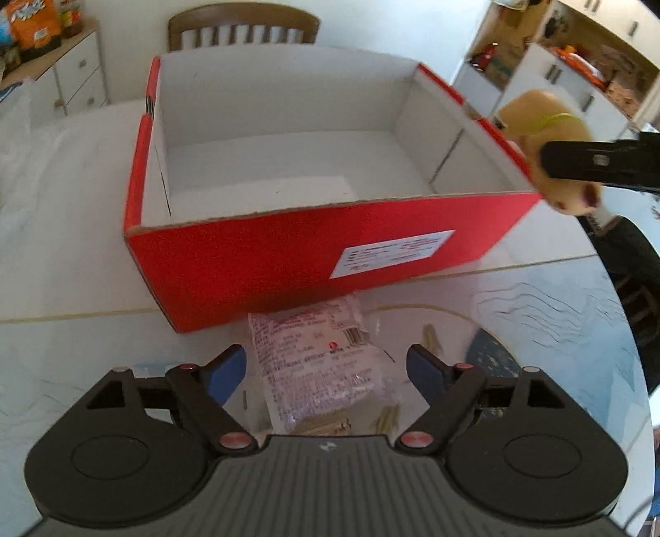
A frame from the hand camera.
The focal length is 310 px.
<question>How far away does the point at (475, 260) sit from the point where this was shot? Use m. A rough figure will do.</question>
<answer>0.28 m</answer>
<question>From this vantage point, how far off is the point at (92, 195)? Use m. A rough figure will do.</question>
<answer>0.23 m</answer>
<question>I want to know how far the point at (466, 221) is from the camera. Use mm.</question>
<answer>181 mm</answer>
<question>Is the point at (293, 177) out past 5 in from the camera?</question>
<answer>yes</answer>
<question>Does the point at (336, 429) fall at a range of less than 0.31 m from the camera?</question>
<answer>yes</answer>
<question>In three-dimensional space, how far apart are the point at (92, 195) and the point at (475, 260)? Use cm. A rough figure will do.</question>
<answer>38 cm</answer>
